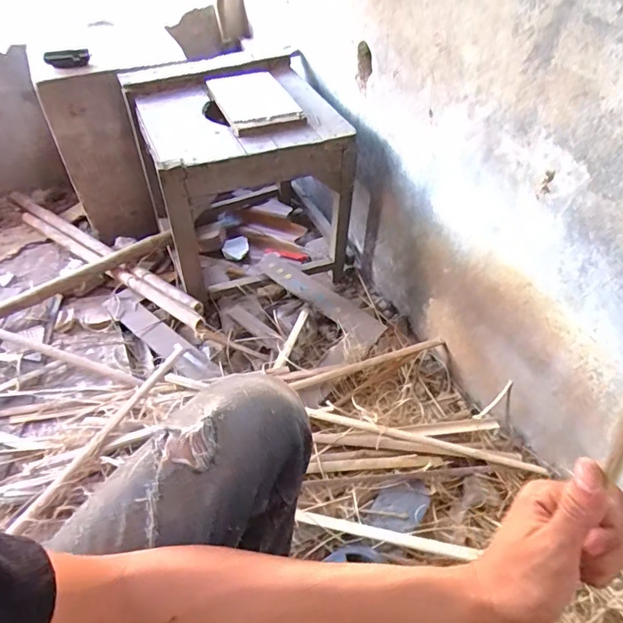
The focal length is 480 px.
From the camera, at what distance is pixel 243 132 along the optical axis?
3.362ft

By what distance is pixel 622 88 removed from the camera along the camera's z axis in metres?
0.554

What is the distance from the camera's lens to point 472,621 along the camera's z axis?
30.3 centimetres

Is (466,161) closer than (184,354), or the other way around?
(466,161)

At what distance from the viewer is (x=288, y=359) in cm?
108.7

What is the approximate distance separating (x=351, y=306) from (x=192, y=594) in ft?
2.947

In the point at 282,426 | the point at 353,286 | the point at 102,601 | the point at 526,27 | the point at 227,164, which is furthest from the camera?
the point at 353,286

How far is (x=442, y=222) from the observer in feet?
3.084

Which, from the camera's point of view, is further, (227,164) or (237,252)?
(237,252)

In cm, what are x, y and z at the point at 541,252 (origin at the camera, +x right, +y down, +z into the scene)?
(35.7, -9.1, 74.4)

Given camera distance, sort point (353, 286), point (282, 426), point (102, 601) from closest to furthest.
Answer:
1. point (102, 601)
2. point (282, 426)
3. point (353, 286)

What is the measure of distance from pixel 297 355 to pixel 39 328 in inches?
26.09

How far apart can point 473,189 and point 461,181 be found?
0.087 feet

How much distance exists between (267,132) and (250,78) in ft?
0.828

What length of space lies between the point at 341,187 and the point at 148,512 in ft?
2.897

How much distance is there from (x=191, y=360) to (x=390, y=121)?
674 mm

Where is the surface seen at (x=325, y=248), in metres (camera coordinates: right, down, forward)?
(0.040, -0.181, 1.370)

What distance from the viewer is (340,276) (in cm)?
132.2

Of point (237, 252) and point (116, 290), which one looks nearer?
point (116, 290)

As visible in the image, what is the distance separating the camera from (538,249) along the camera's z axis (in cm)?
74.7

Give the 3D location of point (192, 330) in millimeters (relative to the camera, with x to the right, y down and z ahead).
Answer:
(-286, 45, 1154)

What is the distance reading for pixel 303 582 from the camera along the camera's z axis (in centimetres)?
33.1

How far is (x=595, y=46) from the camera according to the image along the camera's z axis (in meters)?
0.566
